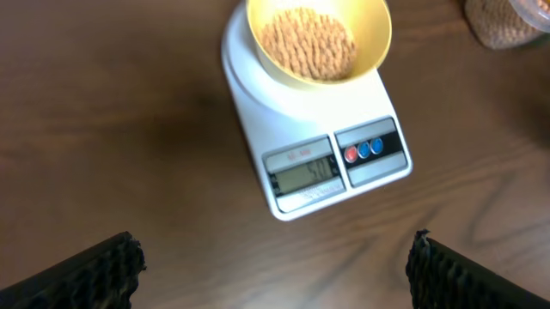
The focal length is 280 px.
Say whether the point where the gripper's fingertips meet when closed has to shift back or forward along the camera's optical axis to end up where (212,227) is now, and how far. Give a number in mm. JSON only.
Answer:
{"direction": "forward", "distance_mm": 155}

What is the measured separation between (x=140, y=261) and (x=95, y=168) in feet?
0.610

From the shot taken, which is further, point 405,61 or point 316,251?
point 405,61

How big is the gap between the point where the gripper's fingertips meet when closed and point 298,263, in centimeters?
17.5

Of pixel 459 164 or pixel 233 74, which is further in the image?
pixel 459 164

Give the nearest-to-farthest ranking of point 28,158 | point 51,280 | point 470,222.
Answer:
1. point 51,280
2. point 28,158
3. point 470,222

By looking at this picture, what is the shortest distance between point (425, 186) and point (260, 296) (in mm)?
201

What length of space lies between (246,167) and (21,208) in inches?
7.39

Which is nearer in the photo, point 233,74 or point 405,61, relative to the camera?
point 233,74

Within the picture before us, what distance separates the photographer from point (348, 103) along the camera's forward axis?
0.274 metres

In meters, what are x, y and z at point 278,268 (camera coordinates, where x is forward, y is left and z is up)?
(0.252, -0.001, -0.102)

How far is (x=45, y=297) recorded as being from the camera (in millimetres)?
61

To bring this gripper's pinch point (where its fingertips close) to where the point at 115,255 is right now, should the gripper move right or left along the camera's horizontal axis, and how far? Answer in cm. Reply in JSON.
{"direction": "left", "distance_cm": 4.7}

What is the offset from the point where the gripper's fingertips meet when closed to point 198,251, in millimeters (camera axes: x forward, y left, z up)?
(149, 68, -51)

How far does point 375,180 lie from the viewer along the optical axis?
0.270 metres

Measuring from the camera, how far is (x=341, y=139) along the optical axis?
0.267 metres

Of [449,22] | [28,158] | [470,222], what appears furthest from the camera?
[449,22]

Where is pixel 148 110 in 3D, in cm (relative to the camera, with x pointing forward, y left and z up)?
(26.3, 12.2, 4.2)

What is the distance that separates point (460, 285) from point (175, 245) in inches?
8.77

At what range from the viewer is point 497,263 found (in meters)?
0.290

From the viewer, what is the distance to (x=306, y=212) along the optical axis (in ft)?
0.830

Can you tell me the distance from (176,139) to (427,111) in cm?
27.4

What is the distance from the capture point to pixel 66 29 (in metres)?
0.268

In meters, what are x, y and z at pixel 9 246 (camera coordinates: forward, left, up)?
(0.220, 0.214, -0.073)

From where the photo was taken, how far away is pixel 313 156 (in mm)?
259

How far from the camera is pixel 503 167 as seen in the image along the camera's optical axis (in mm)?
317

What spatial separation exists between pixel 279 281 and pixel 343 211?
8.9cm
